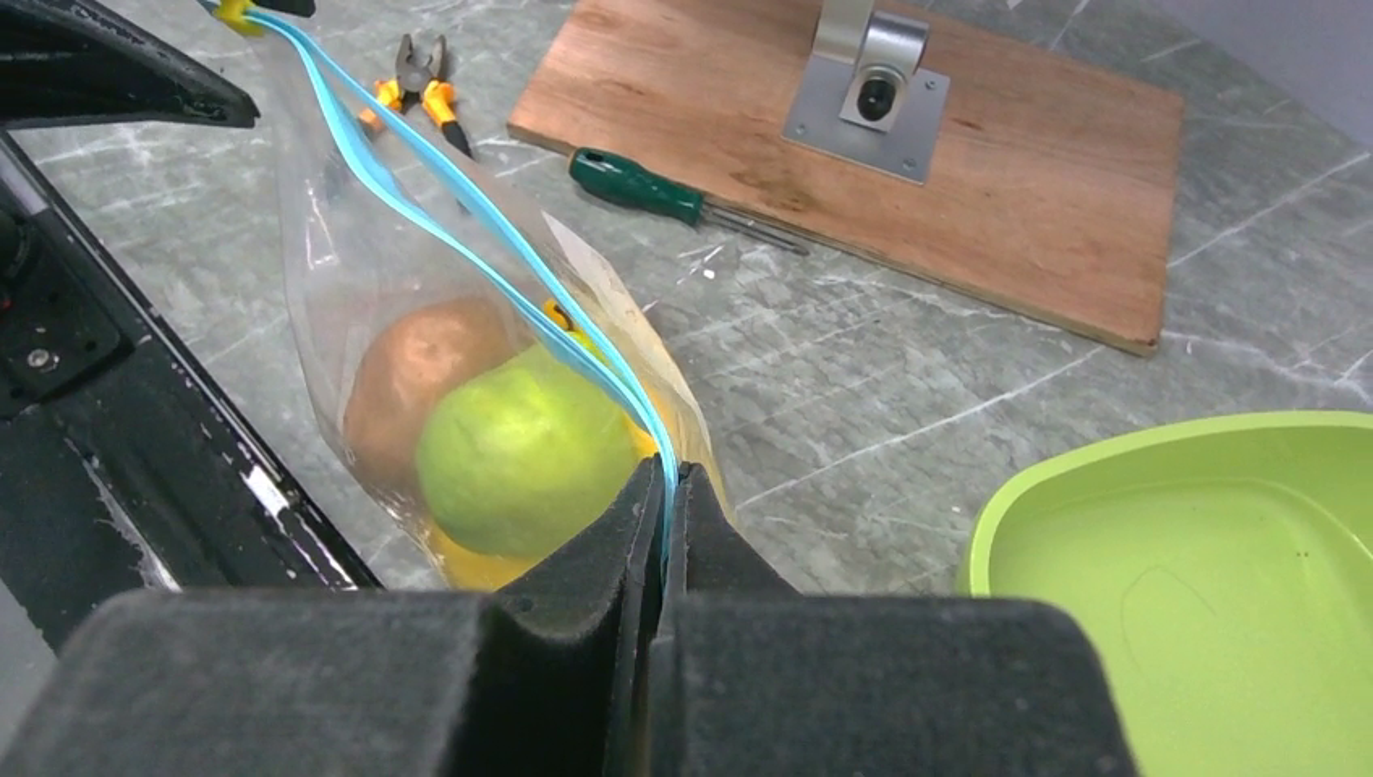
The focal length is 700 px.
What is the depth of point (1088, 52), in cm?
54.1
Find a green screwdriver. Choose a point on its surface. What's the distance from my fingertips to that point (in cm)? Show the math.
Where the fingertips would meet: at (672, 473), depth ≈ 14.9 cm
Green screwdriver: at (612, 177), depth ≈ 43.7 cm
Forward = object depth - fingertip depth = 43.7 - 14.9 = 28.8 cm
Right of the fingertips ≈ -4.8 cm
Down from the fingertips ≈ -14.8 cm
Distance = √(forward² + right² + down²) = √(28.8² + (-4.8)² + (-14.8)²) = 32.7 cm
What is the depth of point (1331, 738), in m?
0.37
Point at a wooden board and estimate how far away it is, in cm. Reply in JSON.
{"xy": [1037, 219], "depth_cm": 46.3}
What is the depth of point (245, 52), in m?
0.47
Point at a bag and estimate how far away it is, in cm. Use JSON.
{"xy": [497, 387], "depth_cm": 23.6}
